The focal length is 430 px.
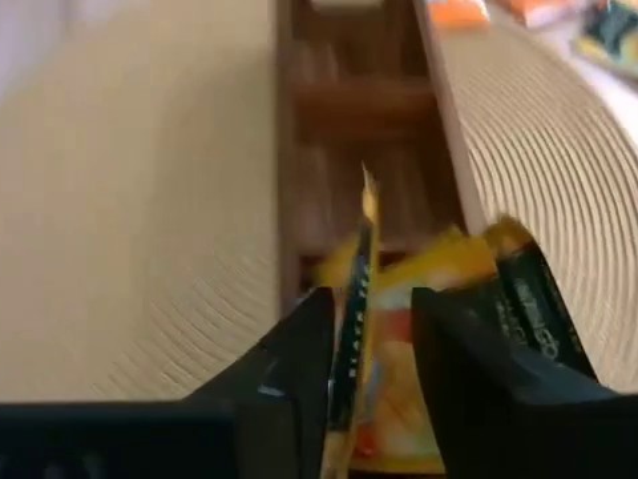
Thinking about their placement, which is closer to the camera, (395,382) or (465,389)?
(465,389)

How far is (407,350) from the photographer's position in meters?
0.142

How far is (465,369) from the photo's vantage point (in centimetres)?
7.2

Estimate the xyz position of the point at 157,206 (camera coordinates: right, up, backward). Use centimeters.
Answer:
(-7.8, 1.6, -21.4)

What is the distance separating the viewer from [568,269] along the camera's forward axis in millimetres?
205

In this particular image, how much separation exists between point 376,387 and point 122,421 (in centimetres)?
11.8

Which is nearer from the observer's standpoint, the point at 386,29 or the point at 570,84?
the point at 386,29

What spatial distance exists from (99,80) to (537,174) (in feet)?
0.822

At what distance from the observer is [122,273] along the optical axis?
19.8cm

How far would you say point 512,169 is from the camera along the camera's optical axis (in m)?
0.231

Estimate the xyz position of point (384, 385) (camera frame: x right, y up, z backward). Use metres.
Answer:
(0.022, -0.048, -0.141)

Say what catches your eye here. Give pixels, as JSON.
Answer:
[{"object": "upright orange tea sachet", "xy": [355, 288]}]

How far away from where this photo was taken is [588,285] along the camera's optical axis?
20.1cm

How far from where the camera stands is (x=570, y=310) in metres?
0.195

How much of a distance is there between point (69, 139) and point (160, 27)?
3.70 inches

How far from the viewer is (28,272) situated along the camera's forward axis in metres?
0.197

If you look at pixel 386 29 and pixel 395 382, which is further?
pixel 386 29

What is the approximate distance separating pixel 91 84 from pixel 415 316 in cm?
23.6
